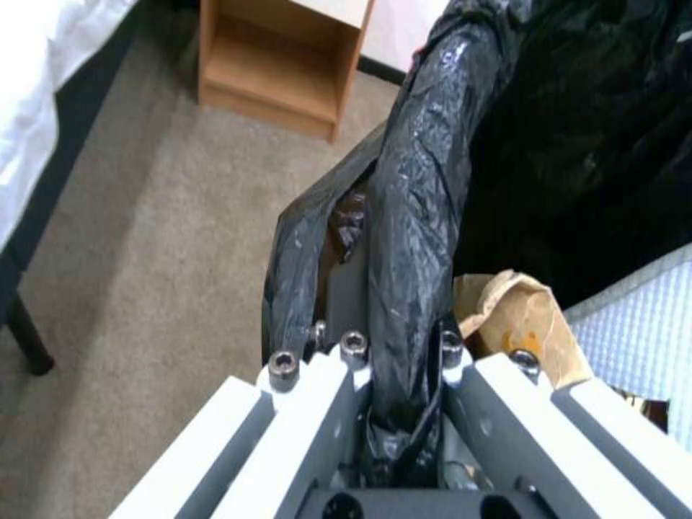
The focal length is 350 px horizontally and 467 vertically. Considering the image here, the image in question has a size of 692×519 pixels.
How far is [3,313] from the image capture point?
0.363 m

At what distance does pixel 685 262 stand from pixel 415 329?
0.610 ft

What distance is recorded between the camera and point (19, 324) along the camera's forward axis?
48.3 centimetres

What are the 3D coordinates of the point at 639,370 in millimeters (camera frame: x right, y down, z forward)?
(154, 45, 182)

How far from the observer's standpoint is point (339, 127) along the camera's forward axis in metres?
1.110

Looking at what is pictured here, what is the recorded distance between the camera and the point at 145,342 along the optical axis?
0.618m

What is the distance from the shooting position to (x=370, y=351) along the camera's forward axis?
3.67 inches

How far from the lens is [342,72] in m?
1.011

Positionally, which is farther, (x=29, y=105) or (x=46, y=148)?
(x=46, y=148)

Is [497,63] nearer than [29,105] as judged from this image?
Yes

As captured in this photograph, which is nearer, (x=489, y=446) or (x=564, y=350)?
(x=489, y=446)

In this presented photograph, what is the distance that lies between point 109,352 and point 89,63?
0.345 m

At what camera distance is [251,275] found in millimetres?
756

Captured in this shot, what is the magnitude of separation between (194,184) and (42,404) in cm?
42.7

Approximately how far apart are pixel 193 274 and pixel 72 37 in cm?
41.5

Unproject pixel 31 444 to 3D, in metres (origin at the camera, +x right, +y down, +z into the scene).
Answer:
(-0.453, 0.203, 0.500)

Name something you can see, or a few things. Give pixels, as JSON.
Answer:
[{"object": "crinkly black liner", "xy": [411, 238]}]

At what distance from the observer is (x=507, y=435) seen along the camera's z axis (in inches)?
2.76
